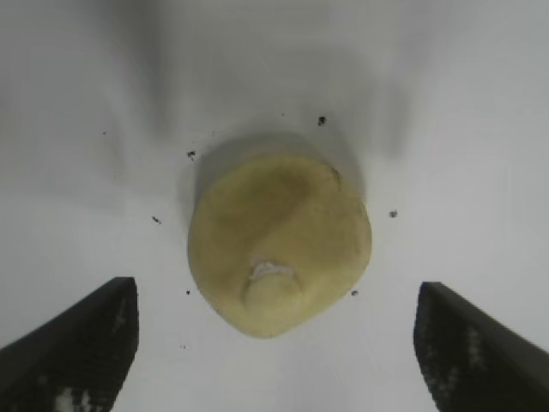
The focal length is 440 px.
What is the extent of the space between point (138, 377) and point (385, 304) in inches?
4.26

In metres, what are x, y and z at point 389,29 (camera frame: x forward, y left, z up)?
(0.143, -0.036, 0.054)

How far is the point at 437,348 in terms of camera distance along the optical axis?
10.8 centimetres

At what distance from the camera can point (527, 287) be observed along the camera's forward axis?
170mm

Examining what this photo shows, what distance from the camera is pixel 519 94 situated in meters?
0.148

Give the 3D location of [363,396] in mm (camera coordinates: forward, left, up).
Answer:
(188, -36, -85)

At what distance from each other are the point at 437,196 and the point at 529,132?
0.037 meters

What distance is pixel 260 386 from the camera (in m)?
0.188

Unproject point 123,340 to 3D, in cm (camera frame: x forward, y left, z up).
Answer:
(11.0, 3.8, -3.6)

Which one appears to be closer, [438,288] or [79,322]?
[79,322]

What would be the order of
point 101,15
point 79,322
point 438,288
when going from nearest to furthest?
point 79,322
point 438,288
point 101,15

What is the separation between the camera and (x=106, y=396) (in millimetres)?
102

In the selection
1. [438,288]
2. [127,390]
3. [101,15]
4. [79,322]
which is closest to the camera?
[79,322]

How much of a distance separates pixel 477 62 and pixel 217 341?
14.2 cm

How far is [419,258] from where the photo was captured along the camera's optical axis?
0.548 feet

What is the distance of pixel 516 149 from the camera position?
0.153 metres

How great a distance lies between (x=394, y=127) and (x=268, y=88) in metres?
0.045

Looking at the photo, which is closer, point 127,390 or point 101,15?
point 101,15

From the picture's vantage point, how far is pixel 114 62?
0.148 m

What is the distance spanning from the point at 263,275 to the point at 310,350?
0.236ft

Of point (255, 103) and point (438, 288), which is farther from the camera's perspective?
point (255, 103)

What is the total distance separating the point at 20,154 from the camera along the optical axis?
0.522ft

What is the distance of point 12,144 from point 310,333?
0.434ft
